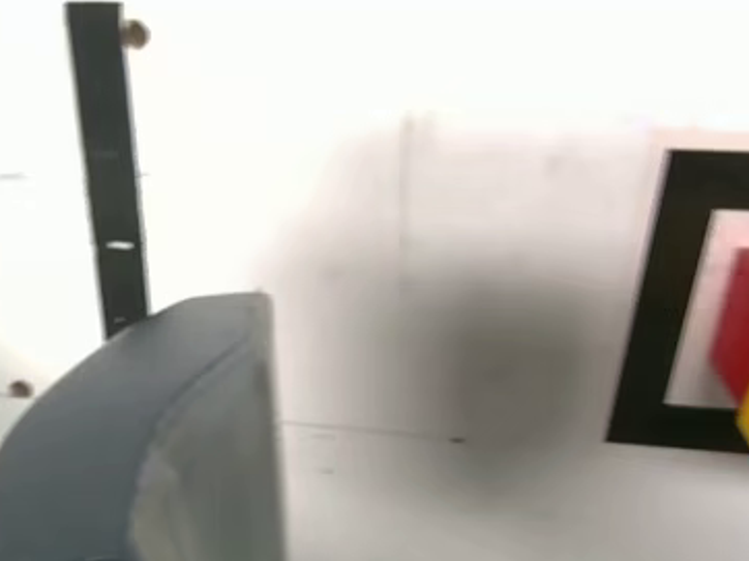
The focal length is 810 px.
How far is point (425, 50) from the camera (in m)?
0.245
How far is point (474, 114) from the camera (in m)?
0.251
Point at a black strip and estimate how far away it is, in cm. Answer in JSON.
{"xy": [94, 21], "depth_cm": 25.9}
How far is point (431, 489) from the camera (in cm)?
31.8
